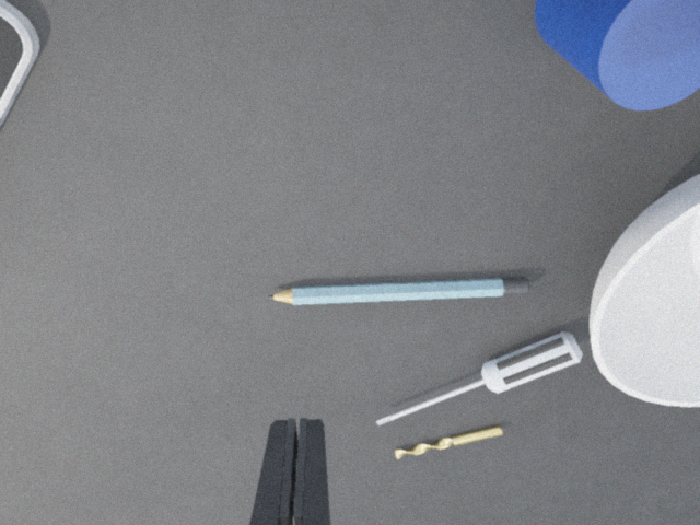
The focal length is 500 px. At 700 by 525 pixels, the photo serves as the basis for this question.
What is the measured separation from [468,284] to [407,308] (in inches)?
1.39

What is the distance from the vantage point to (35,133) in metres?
0.196

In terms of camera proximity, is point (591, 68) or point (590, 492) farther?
point (590, 492)

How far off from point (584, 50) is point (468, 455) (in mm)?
284

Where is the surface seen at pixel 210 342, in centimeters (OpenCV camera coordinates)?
(-7.6, 4.4, 27.2)

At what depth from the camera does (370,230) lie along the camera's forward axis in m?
0.226

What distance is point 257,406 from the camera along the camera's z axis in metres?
0.308

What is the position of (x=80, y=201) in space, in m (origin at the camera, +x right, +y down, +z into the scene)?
(-0.117, -0.026, 0.216)

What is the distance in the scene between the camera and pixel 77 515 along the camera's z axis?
1.296 ft

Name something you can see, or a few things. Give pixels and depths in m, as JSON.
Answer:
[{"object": "screwdriver", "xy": [515, 369], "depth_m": 0.264}, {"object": "pencil", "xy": [405, 291], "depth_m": 0.239}, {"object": "cylinder", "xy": [628, 46], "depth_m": 0.125}]

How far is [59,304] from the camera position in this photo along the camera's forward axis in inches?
9.97

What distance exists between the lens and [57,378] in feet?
0.951

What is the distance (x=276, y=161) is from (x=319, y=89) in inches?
1.39

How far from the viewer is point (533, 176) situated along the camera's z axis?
210mm

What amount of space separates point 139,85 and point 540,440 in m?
0.315

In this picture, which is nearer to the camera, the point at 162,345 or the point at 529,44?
the point at 529,44

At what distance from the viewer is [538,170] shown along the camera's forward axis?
0.208 m

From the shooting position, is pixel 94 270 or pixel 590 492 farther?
pixel 590 492
